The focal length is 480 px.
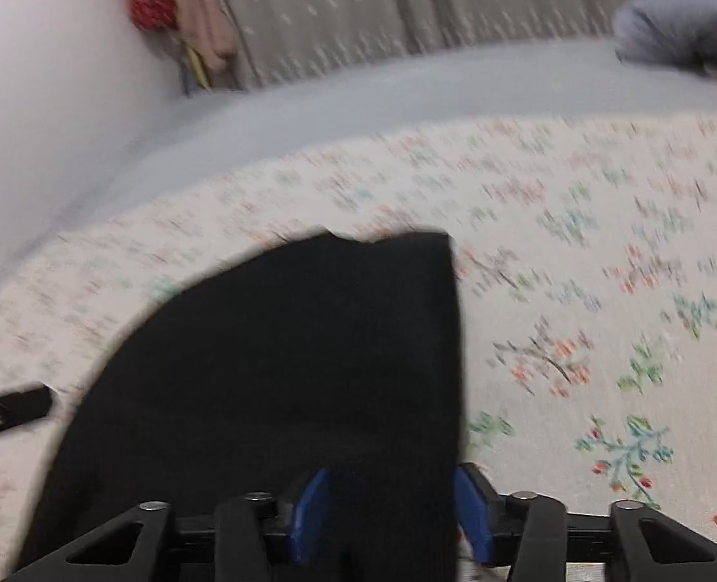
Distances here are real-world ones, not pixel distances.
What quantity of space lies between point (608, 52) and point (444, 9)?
3.943 ft

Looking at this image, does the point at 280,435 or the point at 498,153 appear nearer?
the point at 280,435

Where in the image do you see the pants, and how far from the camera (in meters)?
[289,377], 0.255 meters

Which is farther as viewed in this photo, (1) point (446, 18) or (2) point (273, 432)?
(1) point (446, 18)

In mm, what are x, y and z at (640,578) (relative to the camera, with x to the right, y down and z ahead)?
(40, 40, 51)

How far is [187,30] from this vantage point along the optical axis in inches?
78.13

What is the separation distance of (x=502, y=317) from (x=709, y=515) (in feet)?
0.489

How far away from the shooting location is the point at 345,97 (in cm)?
88.6

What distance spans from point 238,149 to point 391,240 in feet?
1.713

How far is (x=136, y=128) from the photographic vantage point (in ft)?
6.456

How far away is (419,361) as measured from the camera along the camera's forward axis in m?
0.237

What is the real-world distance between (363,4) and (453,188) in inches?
75.07

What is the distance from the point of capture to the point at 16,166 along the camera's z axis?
4.512 feet

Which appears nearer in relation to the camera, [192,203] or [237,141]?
[192,203]

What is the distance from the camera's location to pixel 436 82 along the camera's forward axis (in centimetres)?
82.0

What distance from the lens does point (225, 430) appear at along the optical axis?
0.727 ft

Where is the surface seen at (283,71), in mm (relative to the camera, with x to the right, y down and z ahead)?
(-371, -1075, 2152)

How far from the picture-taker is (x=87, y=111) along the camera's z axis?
168.4 centimetres
